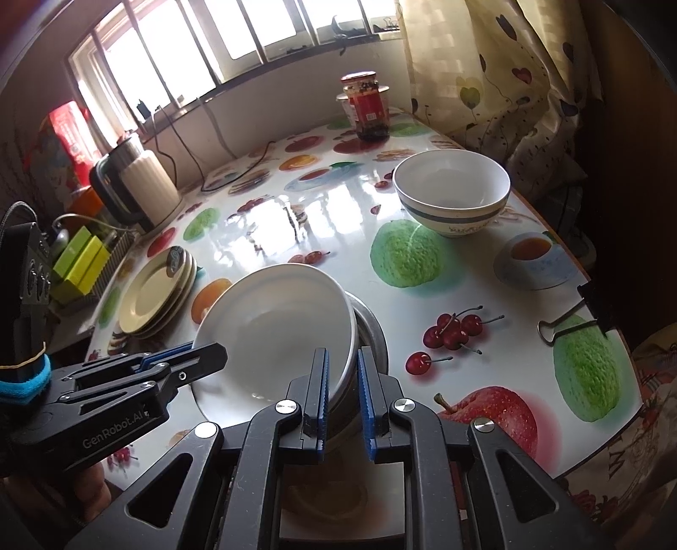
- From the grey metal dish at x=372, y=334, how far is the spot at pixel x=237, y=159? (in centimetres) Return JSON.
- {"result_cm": 70.3}
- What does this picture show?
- It shows gripper jaws at a white bowl on a fruit-patterned table, with other dishes, a jar and a kettle nearby.
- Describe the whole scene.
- Dark gripper arms with blue-lined jaws reach over a table whose white cover is printed with fruit and cups. A white bowl is tipped at an angle by the jaws with a metal dish behind it, while a second bowl, a stack of plates, a jar and a kettle stand around the table. Behind the table are a barred window and a pale curtain with a heart pattern.
